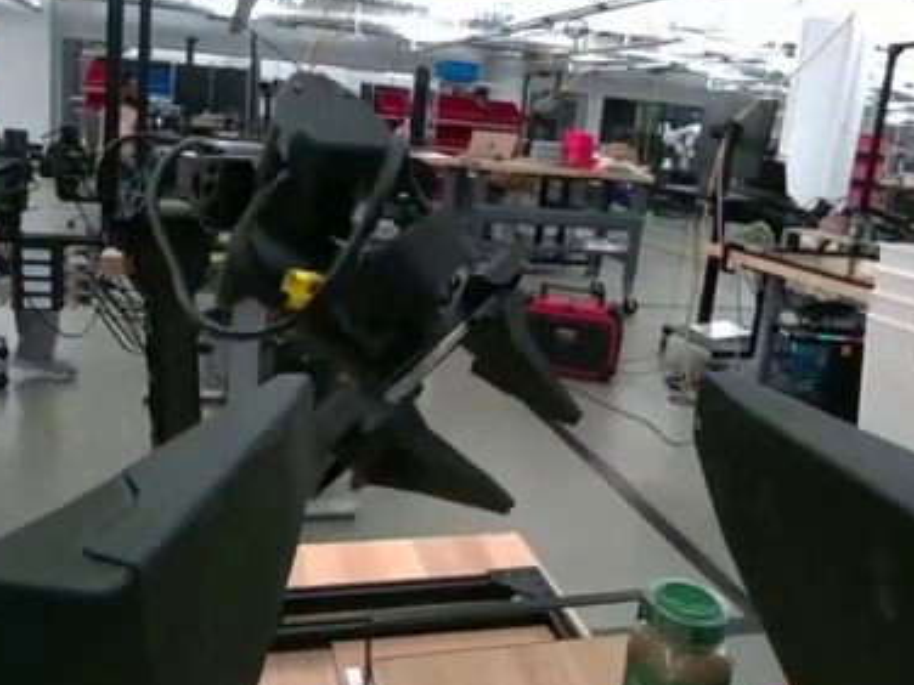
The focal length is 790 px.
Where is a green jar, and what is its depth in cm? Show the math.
Position in the image: (679, 661)
Opposite edges: (628, 650), (723, 650)
Size in pixels = 723 - 628 = 95 px
Actual size ~ 5.0 cm
Depth = focal length * actual size / size in pixels = 790 * 5.0 / 95 = 41.6 cm
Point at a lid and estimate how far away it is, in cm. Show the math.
Position in the image: (684, 610)
Opposite edges: (645, 613), (723, 613)
Size in pixels = 723 - 645 = 78 px
Actual size ~ 4.1 cm
Depth = focal length * actual size / size in pixels = 790 * 4.1 / 78 = 41.5 cm
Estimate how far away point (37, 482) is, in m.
2.695
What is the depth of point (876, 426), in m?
1.223
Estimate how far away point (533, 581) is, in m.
0.864
